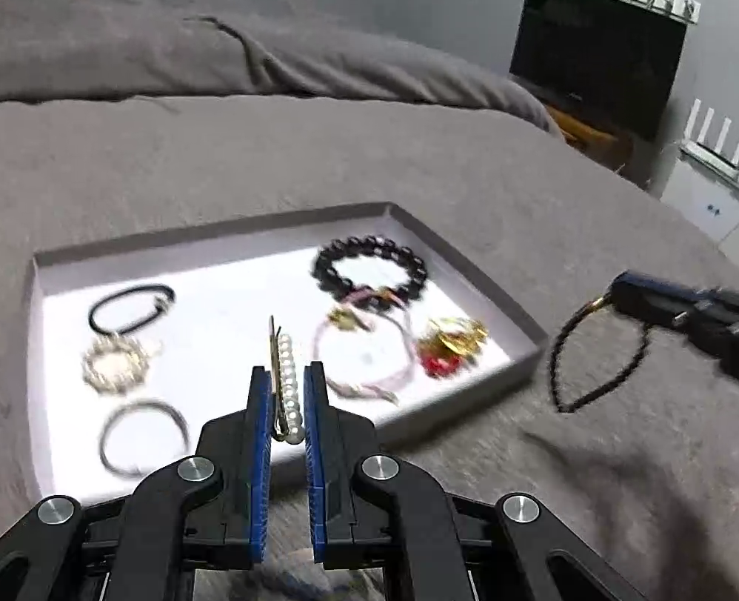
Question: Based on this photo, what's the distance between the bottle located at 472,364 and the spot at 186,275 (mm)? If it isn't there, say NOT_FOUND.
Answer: NOT_FOUND

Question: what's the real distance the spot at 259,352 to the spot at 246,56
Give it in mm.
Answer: 623 mm

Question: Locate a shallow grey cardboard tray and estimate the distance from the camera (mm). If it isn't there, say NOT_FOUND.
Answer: 467,394, 239 mm

